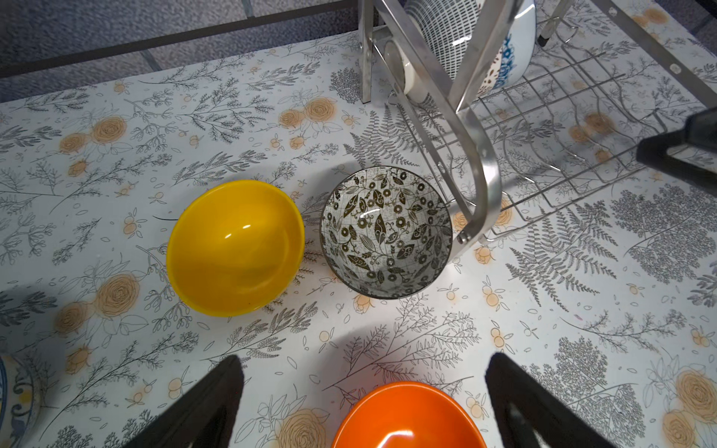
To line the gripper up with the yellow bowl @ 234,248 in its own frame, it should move 12.7 cm to the left and 4.7 cm down.
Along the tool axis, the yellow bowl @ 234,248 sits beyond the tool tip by 15.1 cm.
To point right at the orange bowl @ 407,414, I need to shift 3.7 cm to the right and 13.5 cm down.
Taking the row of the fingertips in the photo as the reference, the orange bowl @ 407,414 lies below it.
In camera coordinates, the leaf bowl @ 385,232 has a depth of 27.3 cm.
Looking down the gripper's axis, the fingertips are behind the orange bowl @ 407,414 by 5.4 cm.
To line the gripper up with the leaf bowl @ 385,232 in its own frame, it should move 2.6 cm to the right and 4.5 cm down.
